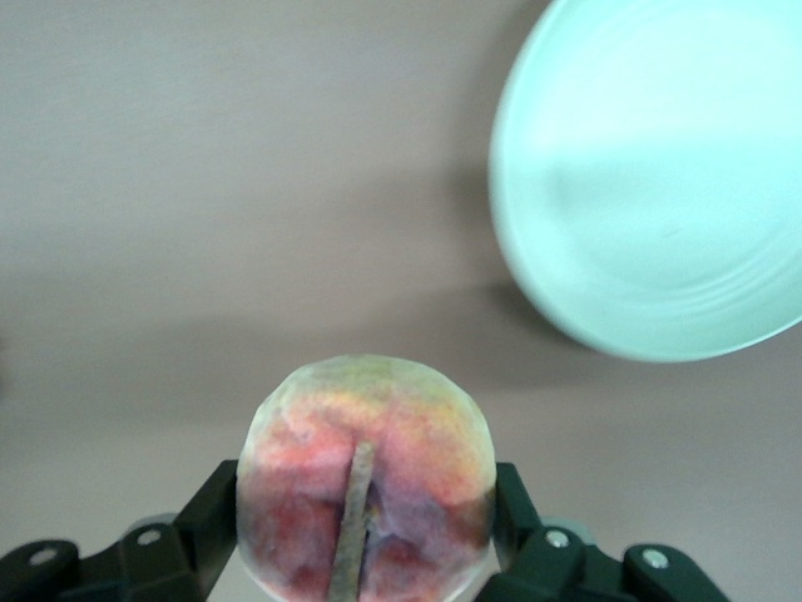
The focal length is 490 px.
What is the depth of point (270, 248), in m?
0.28
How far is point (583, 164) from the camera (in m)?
0.26
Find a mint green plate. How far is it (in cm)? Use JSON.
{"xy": [647, 147], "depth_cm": 26.4}
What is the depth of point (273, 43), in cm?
24.5
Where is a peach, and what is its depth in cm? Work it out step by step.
Location: (427, 513)
Edge pixels: (238, 478), (494, 478)
Apparent size = 494 - 238 = 256 px
Actual size: about 6.9 cm
Depth = focal length * actual size / apparent size = 490 * 6.9 / 256 = 13.2 cm
